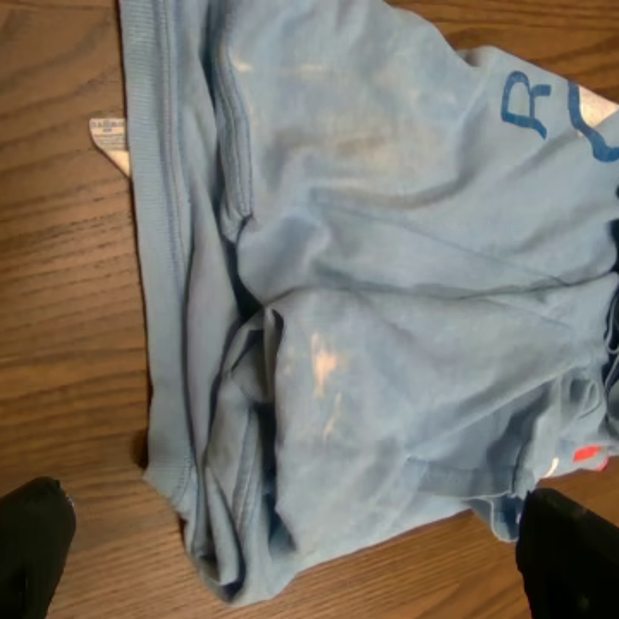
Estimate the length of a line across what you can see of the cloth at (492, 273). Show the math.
Real span ≈ 23.7 cm
Opposite edges: (480, 48), (507, 539)
Span in pixels = √((507 - 480)² + (539 - 48)²) = 492 px
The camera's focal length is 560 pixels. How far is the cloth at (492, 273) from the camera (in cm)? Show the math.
Depth = focal length × real span / span in pixels = 560 × 23.7 / 492 = 27.0 cm
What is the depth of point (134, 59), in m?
0.20
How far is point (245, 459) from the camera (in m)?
0.21
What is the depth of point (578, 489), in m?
0.33
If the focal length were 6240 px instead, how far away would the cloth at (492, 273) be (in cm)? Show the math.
Depth = focal length × real span / span in pixels = 6240 × 23.7 / 492 = 300.6 cm
